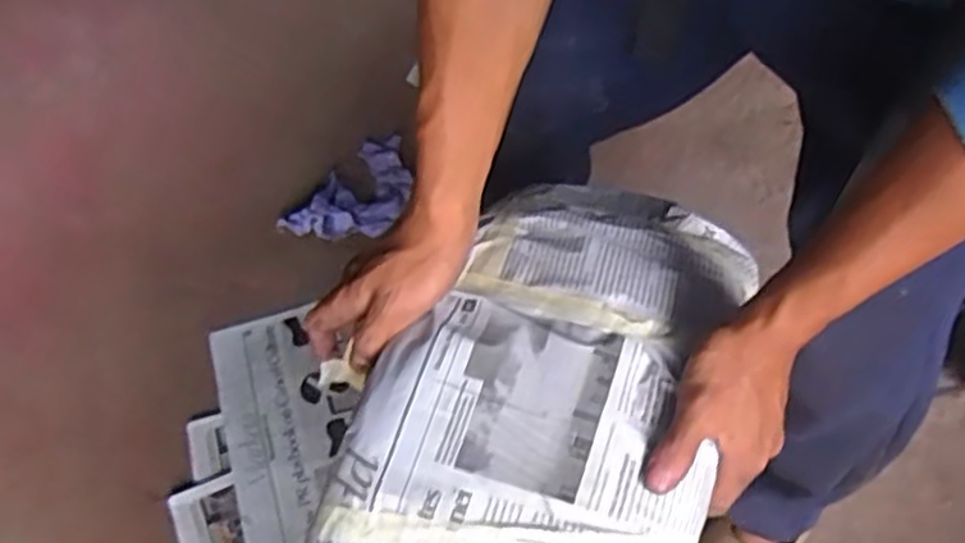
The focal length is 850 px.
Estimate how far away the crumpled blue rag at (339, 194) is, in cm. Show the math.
Endpoints: (290, 234), (398, 136)
Physical size ≈ 21.8 cm
Apparent size = √((398 − 290)² + (234 − 136)²) = 146 px
Depth = focal length × physical size / apparent size = 850 × 21.8 / 146 = 126.9 cm
